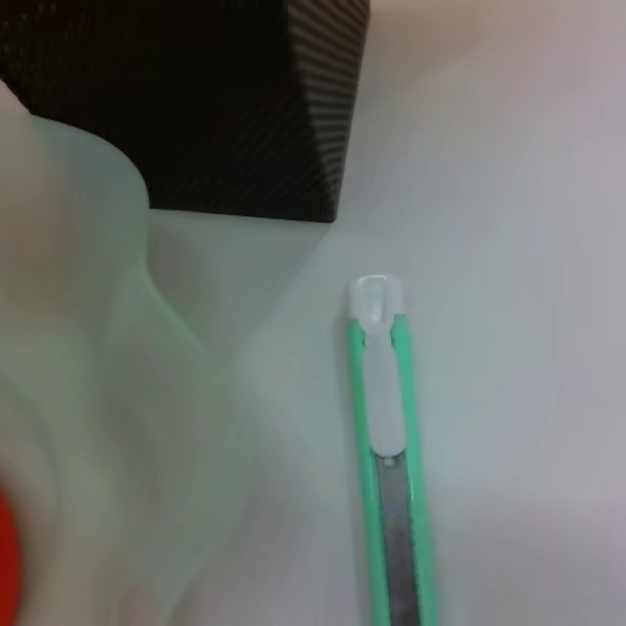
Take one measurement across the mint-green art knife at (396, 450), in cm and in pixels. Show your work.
Actual size ≈ 1.5 cm
Edges: (358, 454), (419, 449)
Apparent size = √((419 − 358)² + (454 − 449)²) = 61 px
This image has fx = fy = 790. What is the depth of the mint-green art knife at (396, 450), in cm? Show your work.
Distance from the camera = focal length × actual size / apparent size = 790 × 1.5 / 61 = 19.4 cm
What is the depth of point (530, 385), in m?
0.20
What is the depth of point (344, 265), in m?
0.23
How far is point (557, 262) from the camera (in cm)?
21.1
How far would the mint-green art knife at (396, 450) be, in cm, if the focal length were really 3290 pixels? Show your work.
Distance from the camera = focal length × actual size / apparent size = 3290 × 1.5 / 61 = 80.9 cm
